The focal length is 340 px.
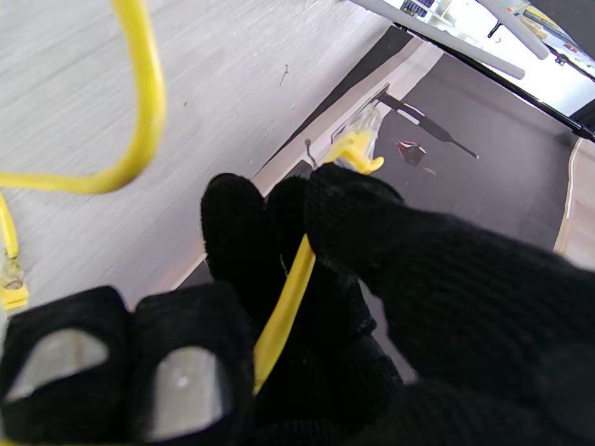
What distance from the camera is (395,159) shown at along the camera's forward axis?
26.71 inches

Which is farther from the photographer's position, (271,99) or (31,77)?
(271,99)

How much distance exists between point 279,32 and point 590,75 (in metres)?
1.565

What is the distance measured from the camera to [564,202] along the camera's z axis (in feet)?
2.442

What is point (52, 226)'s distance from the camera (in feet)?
0.644

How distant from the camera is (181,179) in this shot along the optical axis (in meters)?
0.315

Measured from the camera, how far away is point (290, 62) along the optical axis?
370 mm

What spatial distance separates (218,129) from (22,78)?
19.4 cm

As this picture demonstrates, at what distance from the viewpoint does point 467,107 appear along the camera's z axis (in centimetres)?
82.3

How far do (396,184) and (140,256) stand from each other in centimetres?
47.3

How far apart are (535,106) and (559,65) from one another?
0.655 m

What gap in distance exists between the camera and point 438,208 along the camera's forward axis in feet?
2.121

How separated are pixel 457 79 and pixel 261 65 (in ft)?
2.483

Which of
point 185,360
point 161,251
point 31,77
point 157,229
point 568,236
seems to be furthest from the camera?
point 568,236

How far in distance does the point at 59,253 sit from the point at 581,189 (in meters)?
0.999

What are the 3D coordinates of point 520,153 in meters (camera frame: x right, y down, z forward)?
(0.527, -0.165, 0.787)

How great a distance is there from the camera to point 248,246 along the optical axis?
0.405 feet

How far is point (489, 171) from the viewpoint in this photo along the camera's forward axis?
2.394 ft

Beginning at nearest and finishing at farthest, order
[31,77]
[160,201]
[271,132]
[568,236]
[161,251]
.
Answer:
[31,77] < [160,201] < [161,251] < [271,132] < [568,236]

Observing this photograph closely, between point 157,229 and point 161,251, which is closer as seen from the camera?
point 157,229

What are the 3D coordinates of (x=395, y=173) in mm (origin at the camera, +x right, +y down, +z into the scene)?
(193, -97, 662)

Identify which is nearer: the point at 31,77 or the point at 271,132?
the point at 31,77

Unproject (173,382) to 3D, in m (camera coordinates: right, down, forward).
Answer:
(-0.024, 0.032, 0.067)
